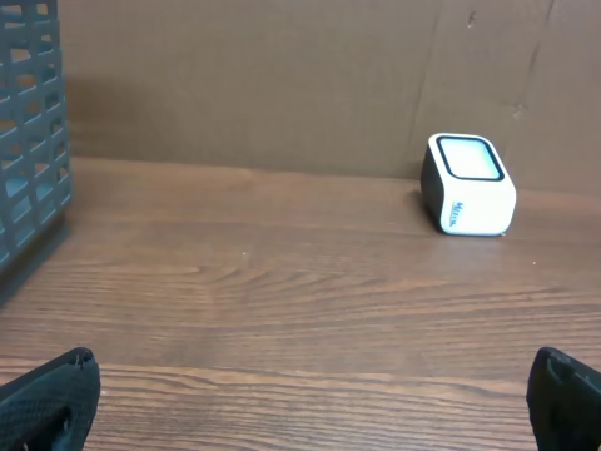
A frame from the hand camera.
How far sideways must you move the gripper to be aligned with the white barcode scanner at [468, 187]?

Right by 18.6 cm

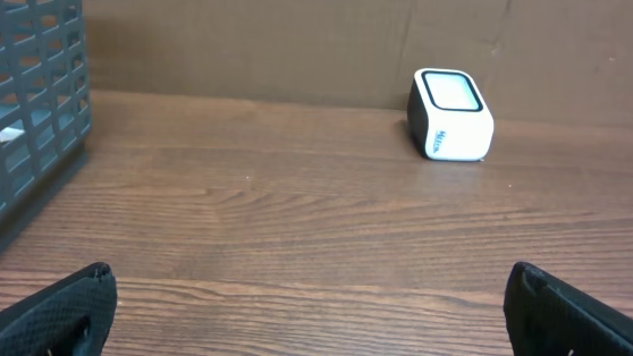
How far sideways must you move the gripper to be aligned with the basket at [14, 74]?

Left by 21.6 cm

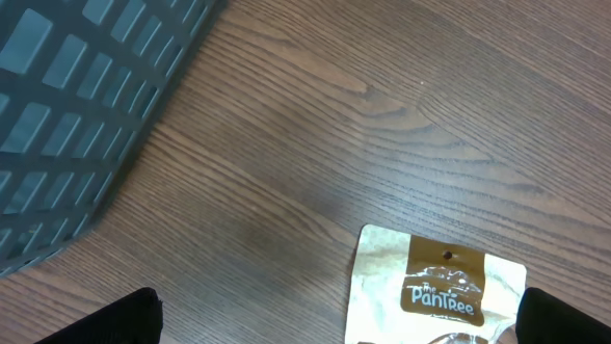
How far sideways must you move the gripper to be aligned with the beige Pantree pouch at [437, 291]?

Right by 8.8 cm

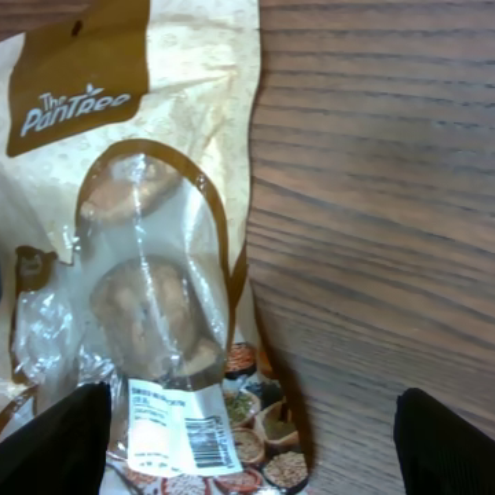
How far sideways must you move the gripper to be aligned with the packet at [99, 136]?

Left by 6.3 cm

